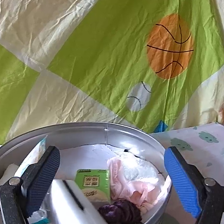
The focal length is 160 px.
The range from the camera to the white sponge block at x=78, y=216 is 117 mm.
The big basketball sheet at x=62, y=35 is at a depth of 281 mm.
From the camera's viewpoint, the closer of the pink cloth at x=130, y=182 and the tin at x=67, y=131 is the pink cloth.
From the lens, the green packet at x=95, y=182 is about 204 mm away.
